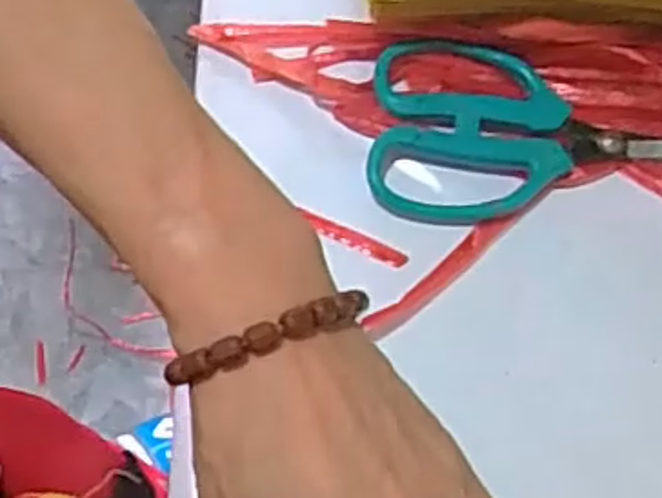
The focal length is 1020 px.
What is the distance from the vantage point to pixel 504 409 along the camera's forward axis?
1.392 ft

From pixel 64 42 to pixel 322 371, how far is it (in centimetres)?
11.1

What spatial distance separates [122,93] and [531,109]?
0.726 feet

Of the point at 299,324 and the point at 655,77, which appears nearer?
the point at 299,324

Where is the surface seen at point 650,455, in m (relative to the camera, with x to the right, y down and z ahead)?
(0.132, 0.085, 0.425)

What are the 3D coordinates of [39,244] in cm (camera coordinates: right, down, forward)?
(-39.6, -0.6, 136.4)

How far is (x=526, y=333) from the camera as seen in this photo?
427mm

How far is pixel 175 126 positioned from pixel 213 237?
3.2 cm

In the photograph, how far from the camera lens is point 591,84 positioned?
44.8 cm

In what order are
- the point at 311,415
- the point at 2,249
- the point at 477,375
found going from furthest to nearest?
the point at 2,249 > the point at 477,375 > the point at 311,415

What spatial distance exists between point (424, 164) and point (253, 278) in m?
0.173

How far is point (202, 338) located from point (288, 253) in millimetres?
33

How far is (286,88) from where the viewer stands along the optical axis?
44.5 cm

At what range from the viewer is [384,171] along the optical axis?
43.0 centimetres

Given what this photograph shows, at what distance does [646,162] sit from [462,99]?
8.3cm

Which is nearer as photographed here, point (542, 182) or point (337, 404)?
point (337, 404)

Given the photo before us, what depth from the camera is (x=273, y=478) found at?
25.8 centimetres

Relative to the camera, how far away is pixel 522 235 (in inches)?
16.81

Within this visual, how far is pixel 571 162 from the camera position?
43.4 centimetres

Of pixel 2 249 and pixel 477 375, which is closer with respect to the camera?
pixel 477 375

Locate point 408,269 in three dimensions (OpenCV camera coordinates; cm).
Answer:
(3.1, 0.9, 41.6)

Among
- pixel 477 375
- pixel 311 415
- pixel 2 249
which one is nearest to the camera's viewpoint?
pixel 311 415

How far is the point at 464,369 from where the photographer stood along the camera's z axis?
423 mm
